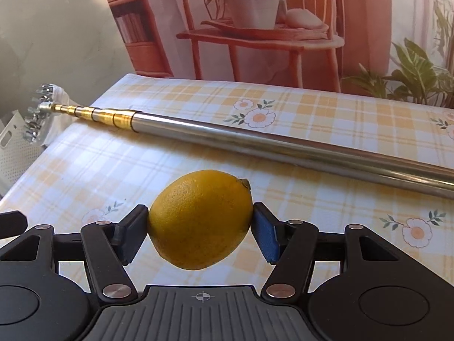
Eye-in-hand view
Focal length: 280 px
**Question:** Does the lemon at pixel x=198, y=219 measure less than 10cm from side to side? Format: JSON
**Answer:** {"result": true}

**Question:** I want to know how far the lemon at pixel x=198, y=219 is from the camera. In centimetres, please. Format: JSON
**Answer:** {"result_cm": 11.3}

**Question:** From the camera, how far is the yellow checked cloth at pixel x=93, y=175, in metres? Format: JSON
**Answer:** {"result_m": 0.338}

